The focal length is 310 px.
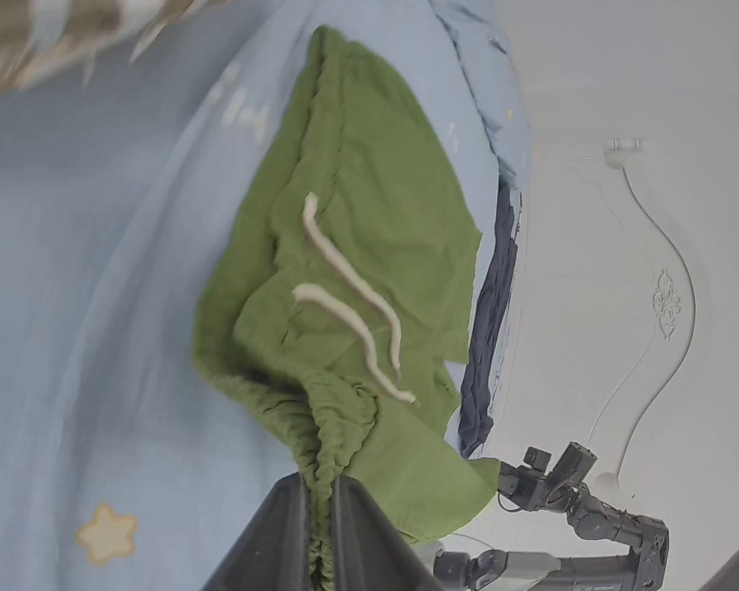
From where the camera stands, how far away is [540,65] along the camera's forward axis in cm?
131.4

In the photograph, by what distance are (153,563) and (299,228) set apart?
21.7cm

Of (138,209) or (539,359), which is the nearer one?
(138,209)

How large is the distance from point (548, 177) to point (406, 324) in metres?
1.269

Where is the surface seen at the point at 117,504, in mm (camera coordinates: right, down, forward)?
(-121, 104, 101)

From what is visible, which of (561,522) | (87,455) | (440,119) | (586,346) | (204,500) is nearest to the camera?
(87,455)

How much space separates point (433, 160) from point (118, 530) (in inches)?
15.87

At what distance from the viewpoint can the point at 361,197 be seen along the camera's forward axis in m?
0.213

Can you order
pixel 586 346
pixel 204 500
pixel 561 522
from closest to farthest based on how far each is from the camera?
1. pixel 204 500
2. pixel 561 522
3. pixel 586 346

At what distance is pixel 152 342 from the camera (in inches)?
4.82

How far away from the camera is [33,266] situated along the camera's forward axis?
0.251 ft

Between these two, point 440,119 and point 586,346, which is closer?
point 440,119

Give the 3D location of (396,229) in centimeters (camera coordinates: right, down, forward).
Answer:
(2.2, -5.3, 24.9)

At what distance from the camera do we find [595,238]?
3.344ft

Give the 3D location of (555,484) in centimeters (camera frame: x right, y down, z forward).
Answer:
(30.6, 28.9, 41.1)

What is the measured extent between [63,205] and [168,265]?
0.055 metres

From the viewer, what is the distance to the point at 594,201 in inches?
41.98

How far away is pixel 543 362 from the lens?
96.7 centimetres

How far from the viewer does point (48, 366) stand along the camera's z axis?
0.267 ft

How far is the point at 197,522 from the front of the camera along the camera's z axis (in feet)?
0.459

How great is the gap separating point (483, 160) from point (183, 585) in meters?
0.832

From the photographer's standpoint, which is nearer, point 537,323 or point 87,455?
point 87,455

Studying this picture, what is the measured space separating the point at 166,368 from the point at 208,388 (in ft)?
0.095
